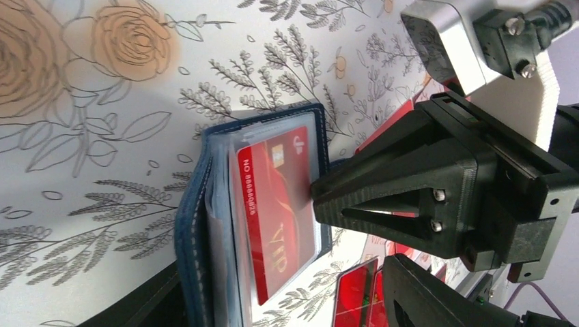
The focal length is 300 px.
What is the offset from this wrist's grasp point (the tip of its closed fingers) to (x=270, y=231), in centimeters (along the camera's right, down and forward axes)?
(-1.2, 0.1, 5.7)

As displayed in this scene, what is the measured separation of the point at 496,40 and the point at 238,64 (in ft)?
0.347

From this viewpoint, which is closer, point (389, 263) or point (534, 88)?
point (389, 263)

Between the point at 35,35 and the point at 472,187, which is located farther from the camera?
the point at 472,187

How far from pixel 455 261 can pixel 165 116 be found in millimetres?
451

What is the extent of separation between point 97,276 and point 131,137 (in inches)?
2.20

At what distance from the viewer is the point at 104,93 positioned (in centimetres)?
10.5

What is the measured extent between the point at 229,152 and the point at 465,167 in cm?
10.3

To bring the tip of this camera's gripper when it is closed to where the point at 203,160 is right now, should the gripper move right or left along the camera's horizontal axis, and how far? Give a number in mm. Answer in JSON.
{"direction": "left", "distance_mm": 36}

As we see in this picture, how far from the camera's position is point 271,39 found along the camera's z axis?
148 mm

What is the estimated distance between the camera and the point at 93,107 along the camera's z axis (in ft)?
0.340

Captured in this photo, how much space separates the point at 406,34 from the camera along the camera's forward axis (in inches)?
9.10

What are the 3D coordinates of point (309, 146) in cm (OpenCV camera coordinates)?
(1.1, -1.0, 17.0)

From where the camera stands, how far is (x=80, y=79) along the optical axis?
0.328 ft

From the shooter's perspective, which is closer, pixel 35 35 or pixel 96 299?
pixel 35 35

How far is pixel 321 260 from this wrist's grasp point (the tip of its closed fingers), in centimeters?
12.1

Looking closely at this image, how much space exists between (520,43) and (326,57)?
95mm

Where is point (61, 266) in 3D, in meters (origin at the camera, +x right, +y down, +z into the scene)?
(-0.083, 0.037, 0.106)

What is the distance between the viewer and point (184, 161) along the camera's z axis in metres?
0.130

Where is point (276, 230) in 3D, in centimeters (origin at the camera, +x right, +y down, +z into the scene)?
(-0.8, 3.6, 15.6)

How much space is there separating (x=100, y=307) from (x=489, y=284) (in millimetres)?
632

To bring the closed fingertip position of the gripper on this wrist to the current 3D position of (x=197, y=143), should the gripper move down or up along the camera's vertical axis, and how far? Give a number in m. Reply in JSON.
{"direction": "up", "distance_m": 0.043}

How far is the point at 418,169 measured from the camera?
137 mm

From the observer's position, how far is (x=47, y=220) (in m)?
0.101

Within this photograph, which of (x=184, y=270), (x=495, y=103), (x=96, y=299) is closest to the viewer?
(x=184, y=270)

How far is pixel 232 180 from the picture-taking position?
124mm

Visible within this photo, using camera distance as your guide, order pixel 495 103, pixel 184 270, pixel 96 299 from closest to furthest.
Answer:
pixel 184 270 → pixel 96 299 → pixel 495 103
